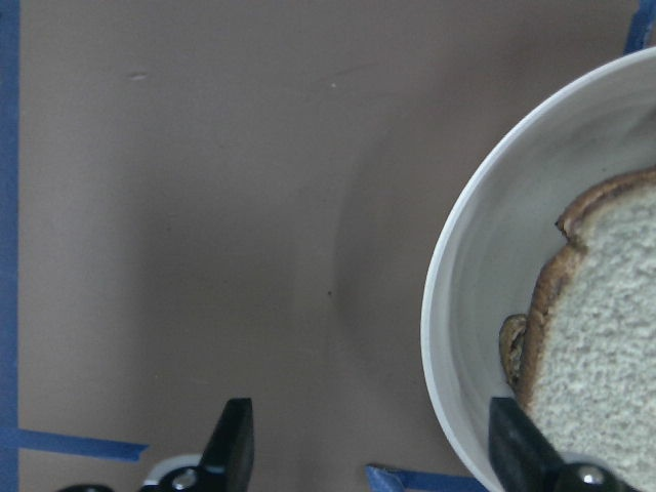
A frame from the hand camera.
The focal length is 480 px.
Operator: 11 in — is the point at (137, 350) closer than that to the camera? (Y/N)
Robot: Y
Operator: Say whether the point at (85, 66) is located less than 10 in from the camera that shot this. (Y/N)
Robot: Y
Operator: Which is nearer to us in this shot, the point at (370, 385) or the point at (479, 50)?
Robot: the point at (479, 50)
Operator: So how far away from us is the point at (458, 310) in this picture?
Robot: 7.8 in
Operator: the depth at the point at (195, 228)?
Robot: 7.7 in
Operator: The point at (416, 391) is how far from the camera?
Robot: 8.4 in
